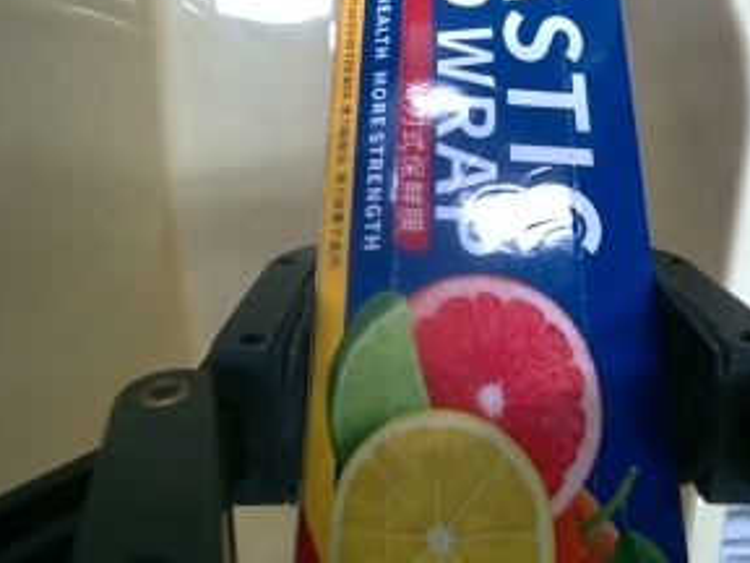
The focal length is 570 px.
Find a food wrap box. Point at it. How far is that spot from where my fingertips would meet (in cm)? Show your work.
Where the fingertips would meet: at (465, 288), depth: about 11.4 cm
Food wrap box: at (488, 452), depth: about 7.5 cm
Forward = object depth - fingertip depth = 7.5 - 11.4 = -3.9 cm
Right of the fingertips: about 0.0 cm
Down from the fingertips: about 1.9 cm
Distance = sqrt(forward^2 + right^2 + down^2) = sqrt((-3.9)^2 + 0.0^2 + 1.9^2) = 4.3 cm
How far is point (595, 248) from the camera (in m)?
0.089
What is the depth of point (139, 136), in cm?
20.7
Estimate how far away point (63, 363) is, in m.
0.144
